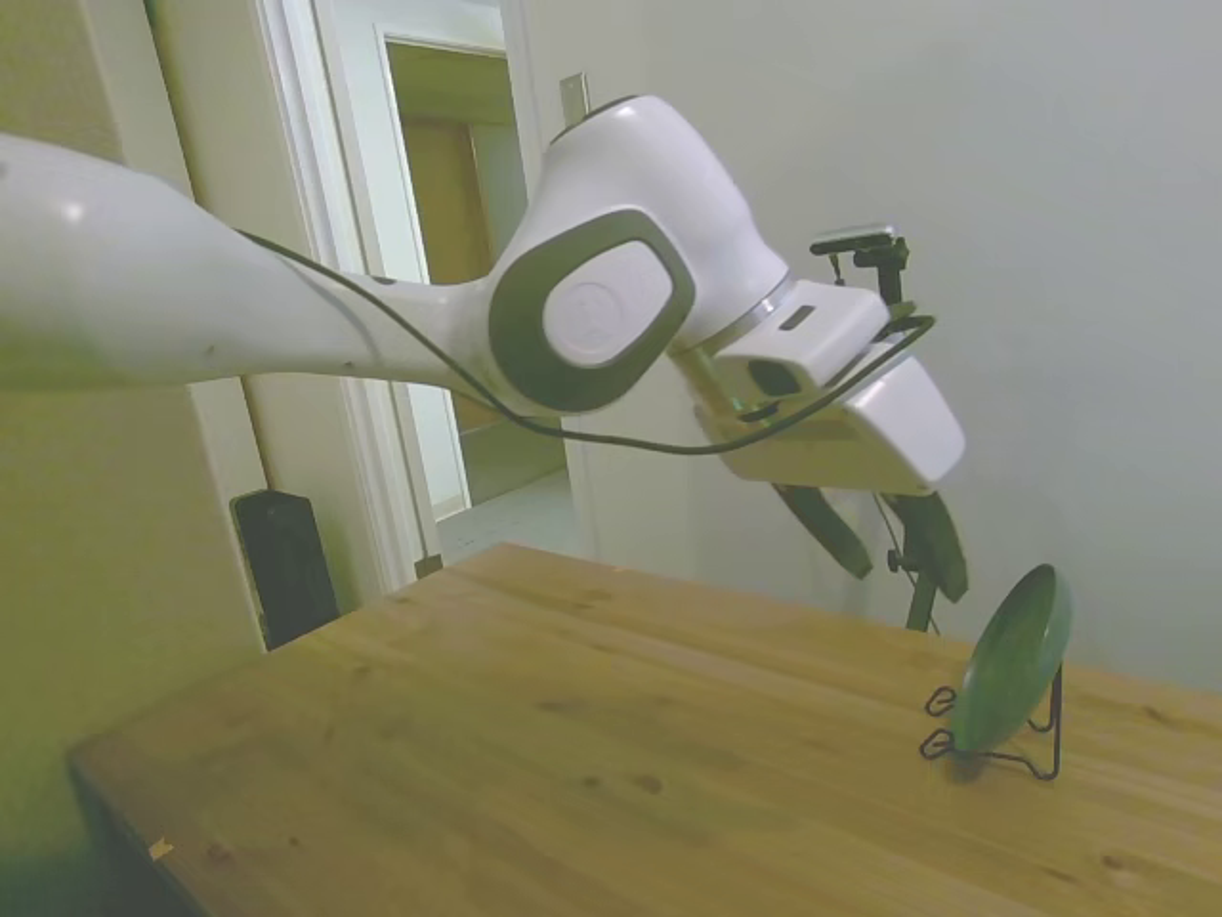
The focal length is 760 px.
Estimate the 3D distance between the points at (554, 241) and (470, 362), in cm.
10.0
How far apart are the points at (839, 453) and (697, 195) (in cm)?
16.2
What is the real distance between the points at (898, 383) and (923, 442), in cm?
3.2
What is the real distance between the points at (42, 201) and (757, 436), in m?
0.382
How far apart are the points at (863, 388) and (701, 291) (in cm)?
9.9
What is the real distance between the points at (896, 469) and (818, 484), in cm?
13.3
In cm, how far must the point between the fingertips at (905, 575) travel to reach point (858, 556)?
4.1
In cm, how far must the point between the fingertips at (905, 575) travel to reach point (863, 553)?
4.1
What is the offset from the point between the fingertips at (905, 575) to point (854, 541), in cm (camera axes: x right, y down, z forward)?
-2.4, -1.9, 3.3
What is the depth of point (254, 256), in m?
0.395
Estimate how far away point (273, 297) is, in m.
0.410
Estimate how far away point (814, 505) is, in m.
0.525
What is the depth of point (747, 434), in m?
0.500
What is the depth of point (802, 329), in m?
0.391
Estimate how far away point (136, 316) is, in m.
0.319
